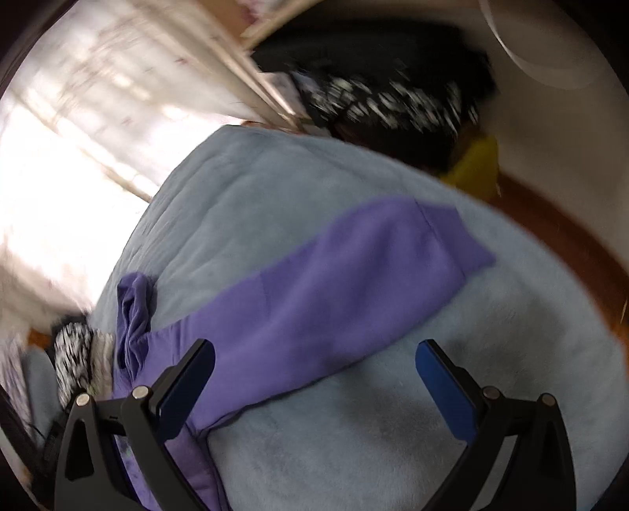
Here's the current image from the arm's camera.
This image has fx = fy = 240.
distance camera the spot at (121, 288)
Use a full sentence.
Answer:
The camera sees the spot at (121, 288) at a depth of 19.2 inches.
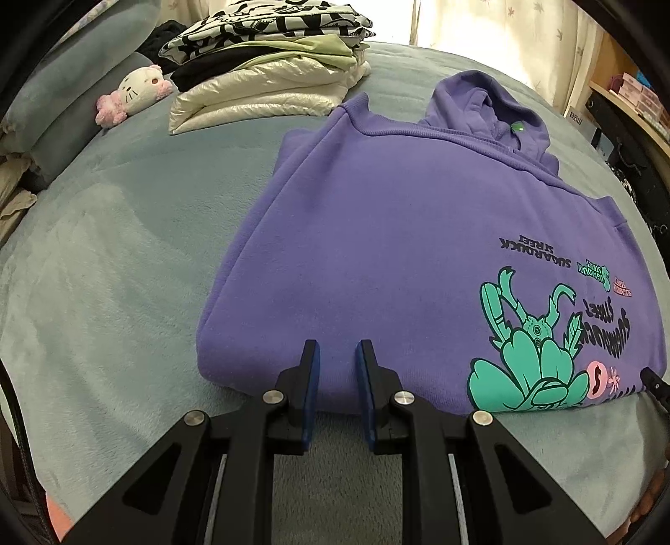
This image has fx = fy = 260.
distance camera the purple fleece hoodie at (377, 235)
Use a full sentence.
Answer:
The camera sees the purple fleece hoodie at (377, 235) at a depth of 6.0 inches.
